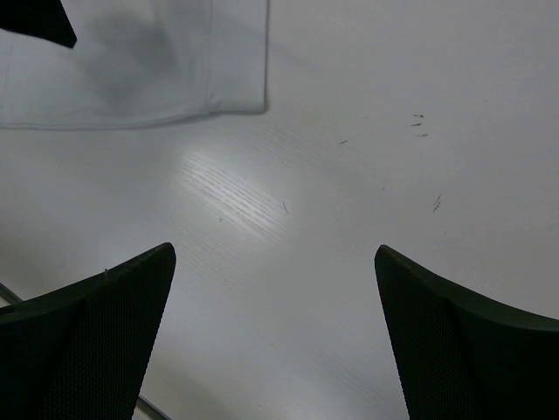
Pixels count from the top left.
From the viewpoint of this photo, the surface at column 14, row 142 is 41cm away.
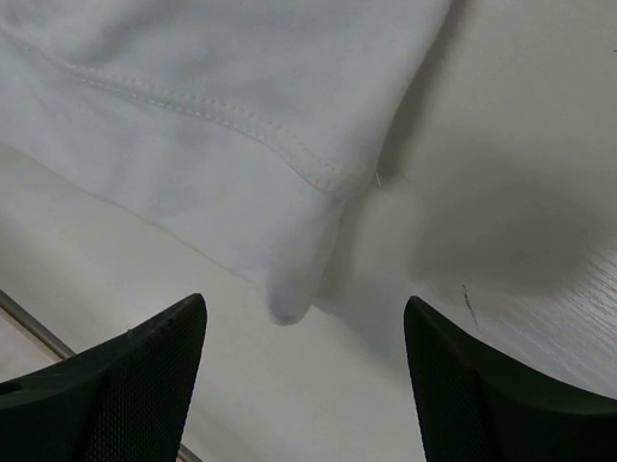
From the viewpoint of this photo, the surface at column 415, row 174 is 13cm away.
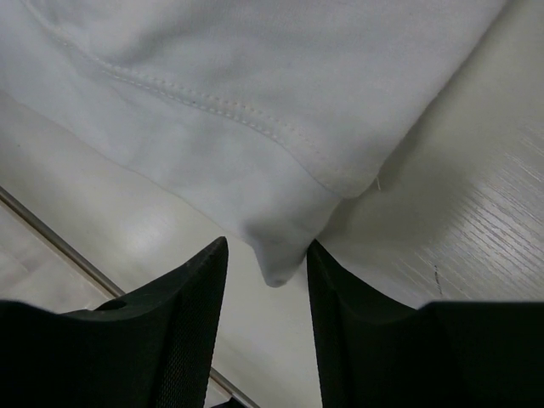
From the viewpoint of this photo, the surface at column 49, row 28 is 13cm away.
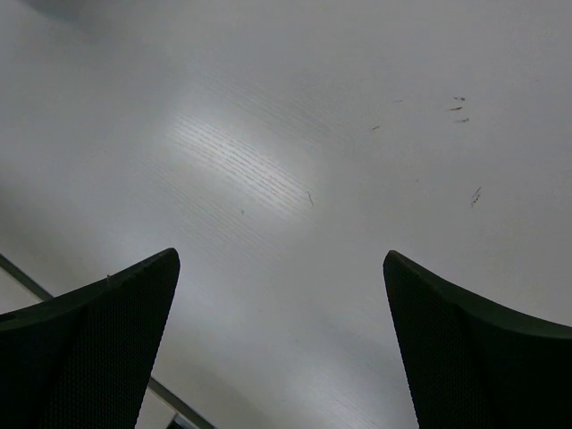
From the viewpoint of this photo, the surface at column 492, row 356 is 7cm away.
